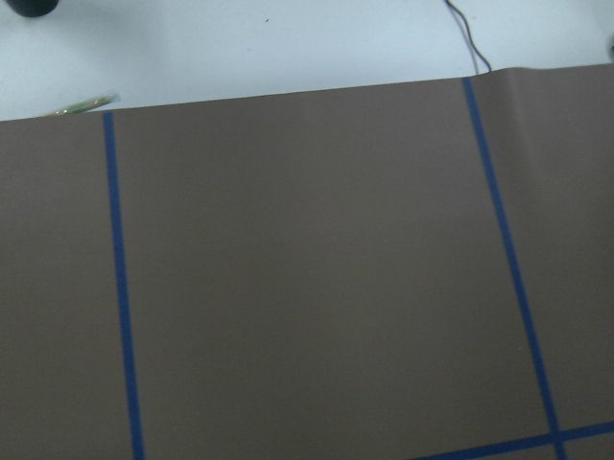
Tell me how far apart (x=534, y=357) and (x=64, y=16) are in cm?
71.0

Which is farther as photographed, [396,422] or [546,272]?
[546,272]

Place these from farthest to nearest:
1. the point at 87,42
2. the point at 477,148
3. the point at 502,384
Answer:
1. the point at 87,42
2. the point at 477,148
3. the point at 502,384

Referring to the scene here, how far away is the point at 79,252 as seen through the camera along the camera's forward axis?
0.447 m

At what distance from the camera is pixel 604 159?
0.502 metres

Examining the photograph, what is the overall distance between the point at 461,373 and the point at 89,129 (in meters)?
0.460

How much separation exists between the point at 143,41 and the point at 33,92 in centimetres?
15.4

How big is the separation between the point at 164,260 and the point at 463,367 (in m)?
0.321

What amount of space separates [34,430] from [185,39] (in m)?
0.487

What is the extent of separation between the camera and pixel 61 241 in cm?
44.8

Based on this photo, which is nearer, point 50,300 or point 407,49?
point 50,300

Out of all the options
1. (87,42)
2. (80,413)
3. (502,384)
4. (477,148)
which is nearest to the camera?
(80,413)

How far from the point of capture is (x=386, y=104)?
497 mm

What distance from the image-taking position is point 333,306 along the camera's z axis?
1.485ft

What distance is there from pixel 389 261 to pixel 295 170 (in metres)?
0.139

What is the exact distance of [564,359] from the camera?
0.456 meters

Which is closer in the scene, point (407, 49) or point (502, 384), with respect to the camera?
point (502, 384)

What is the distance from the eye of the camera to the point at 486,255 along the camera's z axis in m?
0.472

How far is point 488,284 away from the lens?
46.7 cm

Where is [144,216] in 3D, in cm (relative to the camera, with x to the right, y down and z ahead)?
(-16.7, -1.6, 45.8)

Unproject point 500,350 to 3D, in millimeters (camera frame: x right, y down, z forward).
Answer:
(197, 121, 454)

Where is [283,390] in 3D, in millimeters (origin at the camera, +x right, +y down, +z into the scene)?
(-23, 155, 434)

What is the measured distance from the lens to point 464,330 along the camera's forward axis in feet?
1.494
